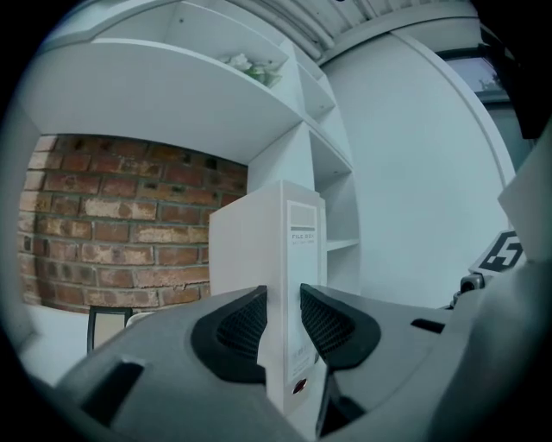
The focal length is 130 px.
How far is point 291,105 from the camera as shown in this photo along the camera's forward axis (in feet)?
0.643

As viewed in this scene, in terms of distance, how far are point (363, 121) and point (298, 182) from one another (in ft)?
2.018

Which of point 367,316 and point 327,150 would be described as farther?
point 327,150

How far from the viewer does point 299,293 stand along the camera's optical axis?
107 mm

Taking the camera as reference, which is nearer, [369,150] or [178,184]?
[178,184]

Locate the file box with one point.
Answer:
[259, 243]

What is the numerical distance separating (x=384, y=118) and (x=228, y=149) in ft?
2.241

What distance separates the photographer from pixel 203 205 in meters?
0.360

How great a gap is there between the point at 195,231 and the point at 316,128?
41.2 cm

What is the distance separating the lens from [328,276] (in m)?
0.444

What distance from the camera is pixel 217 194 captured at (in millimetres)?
392

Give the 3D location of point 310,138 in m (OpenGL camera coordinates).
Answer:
(0.069, 0.184, -0.259)

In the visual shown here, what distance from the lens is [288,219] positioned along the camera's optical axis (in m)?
0.112

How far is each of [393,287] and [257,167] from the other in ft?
1.972

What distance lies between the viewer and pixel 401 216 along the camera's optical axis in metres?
0.363

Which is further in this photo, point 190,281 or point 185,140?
point 190,281

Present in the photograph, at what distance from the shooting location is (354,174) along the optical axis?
0.414m

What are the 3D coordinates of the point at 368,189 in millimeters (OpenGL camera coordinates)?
(348, 125, -450)
